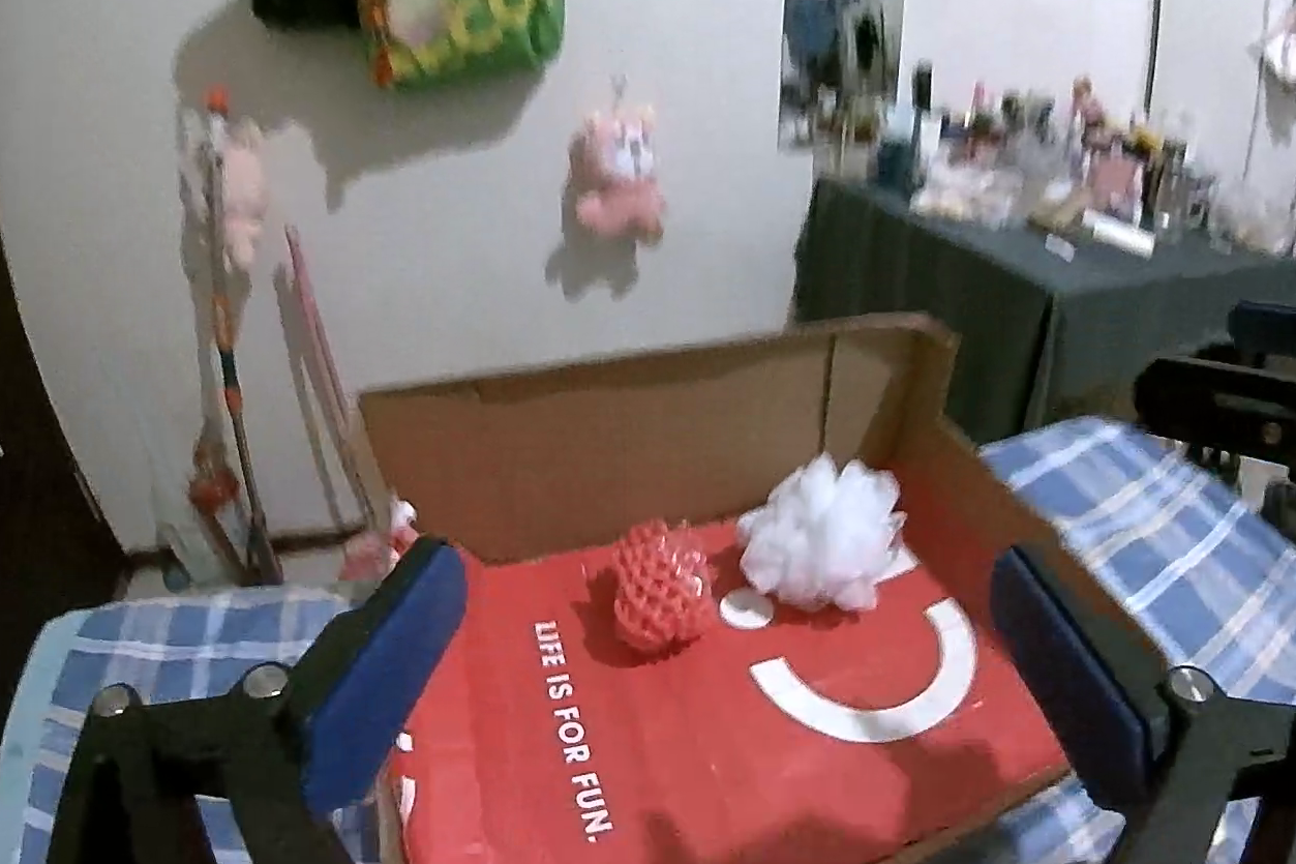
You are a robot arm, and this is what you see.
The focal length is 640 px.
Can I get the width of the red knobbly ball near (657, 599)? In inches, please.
1.9
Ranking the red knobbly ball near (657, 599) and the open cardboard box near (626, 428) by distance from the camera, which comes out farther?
open cardboard box
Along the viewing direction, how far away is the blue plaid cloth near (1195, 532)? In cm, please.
40.1
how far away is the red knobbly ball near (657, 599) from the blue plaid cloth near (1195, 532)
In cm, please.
42.6
